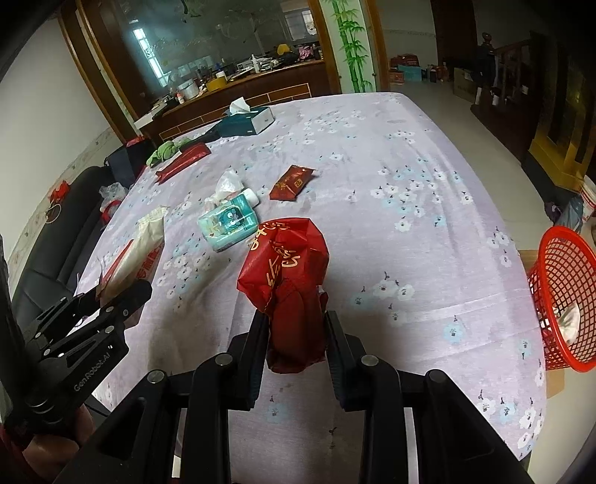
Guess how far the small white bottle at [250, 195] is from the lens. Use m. 0.340 m
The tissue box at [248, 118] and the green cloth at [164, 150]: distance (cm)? 33.6 cm
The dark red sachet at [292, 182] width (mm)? 39 mm
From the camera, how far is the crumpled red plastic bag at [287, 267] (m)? 0.110 m
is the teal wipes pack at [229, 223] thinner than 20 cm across yes
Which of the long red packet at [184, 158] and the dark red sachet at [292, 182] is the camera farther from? the long red packet
